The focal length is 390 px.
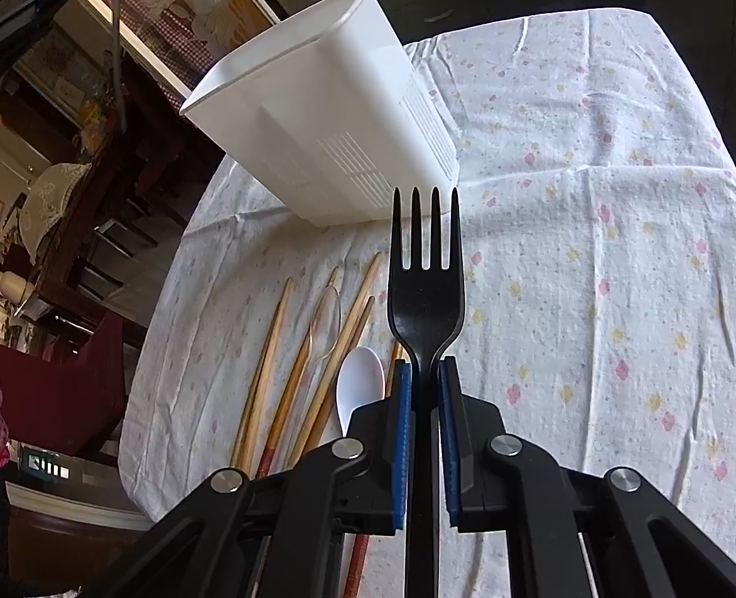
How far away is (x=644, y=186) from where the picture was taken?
19.0cm

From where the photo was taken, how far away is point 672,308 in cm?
16.0

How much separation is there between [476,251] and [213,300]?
0.27 metres

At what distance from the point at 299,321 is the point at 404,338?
0.610ft

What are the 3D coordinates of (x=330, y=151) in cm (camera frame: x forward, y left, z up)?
(22.6, 2.5, 9.0)

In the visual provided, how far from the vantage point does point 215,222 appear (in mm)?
439

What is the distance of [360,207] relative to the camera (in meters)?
0.28

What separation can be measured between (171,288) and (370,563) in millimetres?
394

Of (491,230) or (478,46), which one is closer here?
(491,230)

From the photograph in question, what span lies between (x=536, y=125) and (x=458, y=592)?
32.0 cm

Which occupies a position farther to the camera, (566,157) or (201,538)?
(566,157)

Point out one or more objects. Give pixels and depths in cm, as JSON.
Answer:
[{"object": "white slotted utensil holder", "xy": [320, 111], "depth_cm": 19.3}, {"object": "floral tablecloth", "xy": [610, 243], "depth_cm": 19.4}, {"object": "chopsticks", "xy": [263, 371], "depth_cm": 29.4}]

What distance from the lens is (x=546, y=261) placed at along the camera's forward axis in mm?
212

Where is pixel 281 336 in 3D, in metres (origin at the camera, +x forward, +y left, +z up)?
(0.303, 0.069, -0.030)

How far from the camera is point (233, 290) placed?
365 millimetres

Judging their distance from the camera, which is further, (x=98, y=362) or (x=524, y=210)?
(x=98, y=362)

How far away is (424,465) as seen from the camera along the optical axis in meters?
0.10

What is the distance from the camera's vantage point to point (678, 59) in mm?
205
